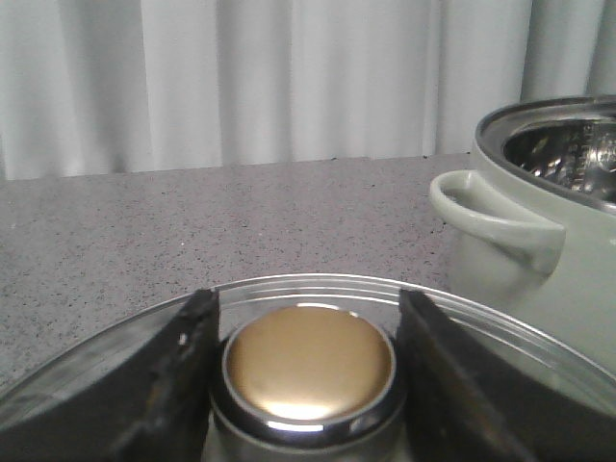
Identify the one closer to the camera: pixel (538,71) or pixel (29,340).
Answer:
pixel (29,340)
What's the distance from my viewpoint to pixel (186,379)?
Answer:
approx. 2.9 inches
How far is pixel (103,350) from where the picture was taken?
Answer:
approx. 7.4 inches
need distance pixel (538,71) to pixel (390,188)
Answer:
approx. 11.9 inches
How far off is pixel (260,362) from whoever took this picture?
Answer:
approx. 3.2 inches
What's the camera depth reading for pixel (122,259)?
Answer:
approx. 17.2 inches
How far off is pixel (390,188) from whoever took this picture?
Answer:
approx. 22.6 inches
